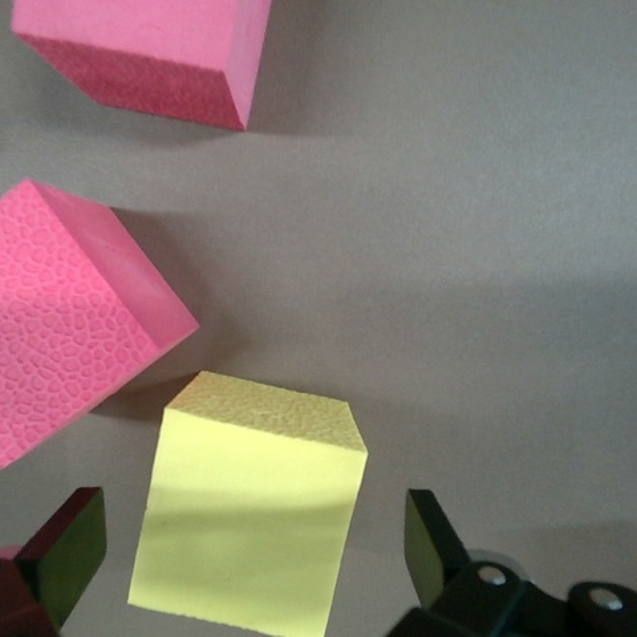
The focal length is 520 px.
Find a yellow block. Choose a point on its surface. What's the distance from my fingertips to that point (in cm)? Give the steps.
Where the fingertips would meet: pixel (254, 518), depth ≈ 16.4 cm
Yellow block: pixel (260, 465), depth ≈ 14.7 cm
Forward = object depth - fingertip depth = 14.7 - 16.4 = -1.7 cm
Right of the fingertips ≈ 0.3 cm
Down from the fingertips ≈ -2.2 cm
Straight-line distance = √(forward² + right² + down²) = √((-1.7)² + 0.3² + (-2.2)²) = 2.8 cm
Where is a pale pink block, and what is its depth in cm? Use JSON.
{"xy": [41, 308], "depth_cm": 14.2}
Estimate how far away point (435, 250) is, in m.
0.200
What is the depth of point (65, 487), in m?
0.213
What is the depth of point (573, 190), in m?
0.197
